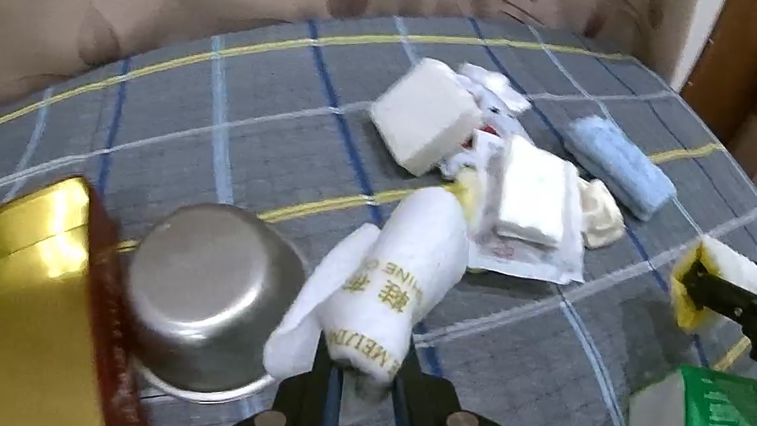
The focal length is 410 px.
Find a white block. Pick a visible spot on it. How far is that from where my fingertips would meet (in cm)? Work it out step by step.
Where the fingertips would meet: pixel (363, 338), depth ≈ 13.1 cm
White block: pixel (424, 116), depth ≈ 29.2 cm
Forward = object depth - fingertip depth = 29.2 - 13.1 = 16.1 cm
Right of the fingertips ≈ 4.5 cm
Down from the fingertips ≈ -12.0 cm
Straight-line distance = √(forward² + right² + down²) = √(16.1² + 4.5² + (-12.0)²) = 20.6 cm
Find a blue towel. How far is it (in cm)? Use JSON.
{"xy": [598, 144], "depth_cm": 31.1}
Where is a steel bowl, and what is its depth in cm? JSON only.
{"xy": [213, 279], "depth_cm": 20.0}
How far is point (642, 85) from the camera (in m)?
0.471
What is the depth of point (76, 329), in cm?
21.1
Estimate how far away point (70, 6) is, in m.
0.294
